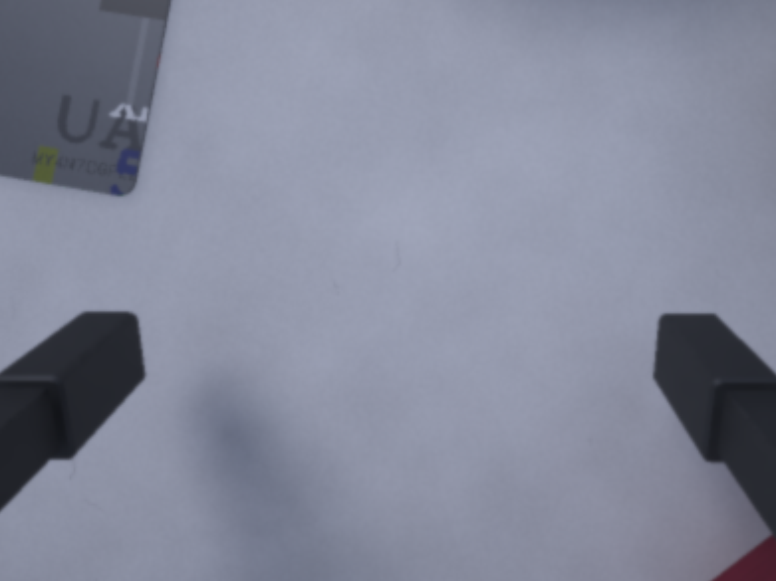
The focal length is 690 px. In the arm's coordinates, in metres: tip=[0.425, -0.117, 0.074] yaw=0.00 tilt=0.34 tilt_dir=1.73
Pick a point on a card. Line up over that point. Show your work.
Card: at (46, 38)
Spot straight below the gripper: (409, 338)
Offset right in the picture ≈ -0.072 m
Offset up in the picture ≈ 0.058 m
Picture right, in the arm's axes = (cos(yaw), sin(yaw)) = (cos(0.00), sin(0.00)) = (1.000, 0.000)
Picture up, in the arm's axes = (-sin(yaw), cos(yaw)) = (0.000, 1.000)
Move = offset right * picture right + offset up * picture up = -0.072 * (1.000, 0.000) + 0.058 * (0.000, 1.000) = (-0.072, 0.058) m
Target = tip + move = (0.425, -0.117) + (-0.072, 0.058) = (0.353, -0.059) m
Distance to move = sqrt((-0.072)^2 + 0.058^2) = 0.092 m
Lined up before moving (within 0.02 m)? 0.092 >= 0.02, so no
